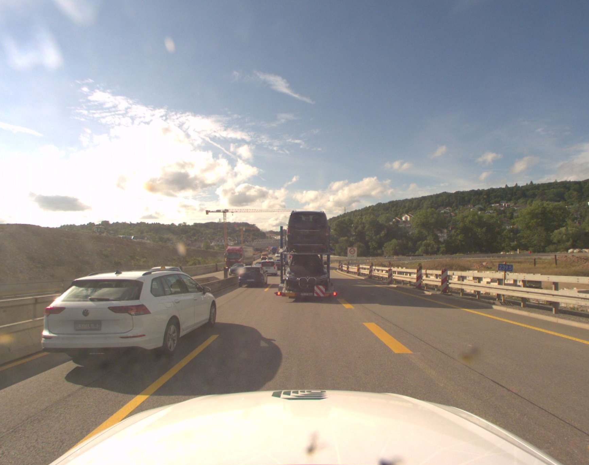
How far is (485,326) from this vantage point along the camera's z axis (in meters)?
7.81

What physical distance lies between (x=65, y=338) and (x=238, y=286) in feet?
62.4

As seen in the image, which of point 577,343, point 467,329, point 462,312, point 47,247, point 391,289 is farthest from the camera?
point 47,247

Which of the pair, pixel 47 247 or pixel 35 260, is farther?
pixel 47 247

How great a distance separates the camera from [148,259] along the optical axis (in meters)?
43.7

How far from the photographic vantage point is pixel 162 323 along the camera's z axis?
16.6 ft

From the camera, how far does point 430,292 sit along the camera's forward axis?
53.0 feet

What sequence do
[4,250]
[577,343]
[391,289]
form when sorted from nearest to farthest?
1. [577,343]
2. [391,289]
3. [4,250]

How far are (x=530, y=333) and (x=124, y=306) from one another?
315 inches

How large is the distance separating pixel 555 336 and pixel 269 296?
11356 millimetres

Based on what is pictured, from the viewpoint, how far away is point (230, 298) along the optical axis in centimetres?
1492

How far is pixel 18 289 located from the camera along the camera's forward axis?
1731 centimetres

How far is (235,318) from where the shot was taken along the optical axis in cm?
951

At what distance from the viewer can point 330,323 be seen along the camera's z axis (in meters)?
8.35

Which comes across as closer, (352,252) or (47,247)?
(47,247)

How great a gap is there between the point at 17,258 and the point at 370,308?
2594cm

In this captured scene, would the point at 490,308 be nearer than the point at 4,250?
Yes

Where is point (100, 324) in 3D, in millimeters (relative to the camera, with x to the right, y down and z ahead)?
(-2632, 1228, 4388)

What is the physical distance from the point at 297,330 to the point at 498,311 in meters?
6.91

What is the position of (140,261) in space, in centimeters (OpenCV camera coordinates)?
(-1956, 371, 4192)

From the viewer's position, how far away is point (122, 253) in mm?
40496

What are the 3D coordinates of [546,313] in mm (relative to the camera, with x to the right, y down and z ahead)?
(7317, 2320, 9411)

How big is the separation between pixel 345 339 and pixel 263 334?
72.7 inches
